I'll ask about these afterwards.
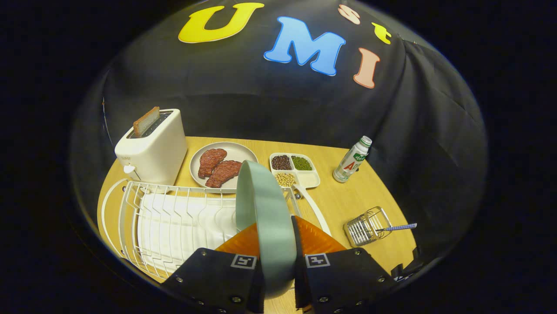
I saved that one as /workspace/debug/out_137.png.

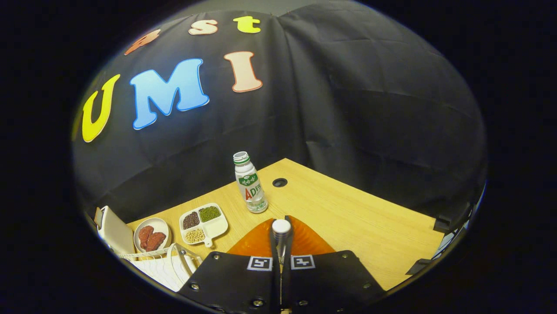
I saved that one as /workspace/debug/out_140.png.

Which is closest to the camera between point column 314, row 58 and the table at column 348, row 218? the table at column 348, row 218
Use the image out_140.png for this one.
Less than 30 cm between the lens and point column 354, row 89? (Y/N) N
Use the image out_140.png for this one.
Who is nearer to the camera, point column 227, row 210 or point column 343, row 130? point column 227, row 210
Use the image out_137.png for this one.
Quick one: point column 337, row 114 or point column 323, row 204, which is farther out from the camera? point column 337, row 114
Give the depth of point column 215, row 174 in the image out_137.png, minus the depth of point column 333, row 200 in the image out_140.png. -5.6 cm
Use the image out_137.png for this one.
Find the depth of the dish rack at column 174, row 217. 22.4 cm
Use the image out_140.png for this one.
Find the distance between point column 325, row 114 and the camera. 74.5 cm
